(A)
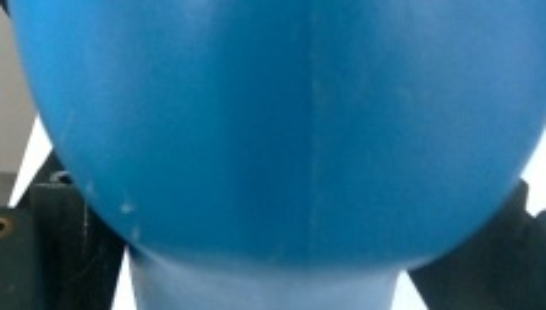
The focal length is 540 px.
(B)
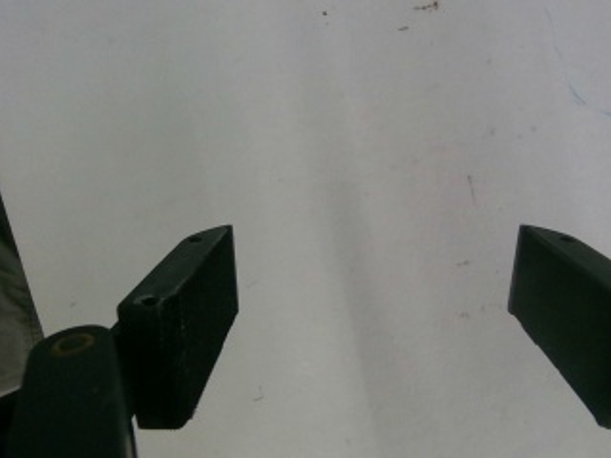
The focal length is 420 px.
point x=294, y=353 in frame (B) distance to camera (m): 0.219
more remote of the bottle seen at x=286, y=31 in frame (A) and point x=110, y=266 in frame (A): point x=110, y=266 in frame (A)
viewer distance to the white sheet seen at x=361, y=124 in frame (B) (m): 0.212
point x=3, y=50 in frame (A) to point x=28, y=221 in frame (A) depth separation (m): 1.143
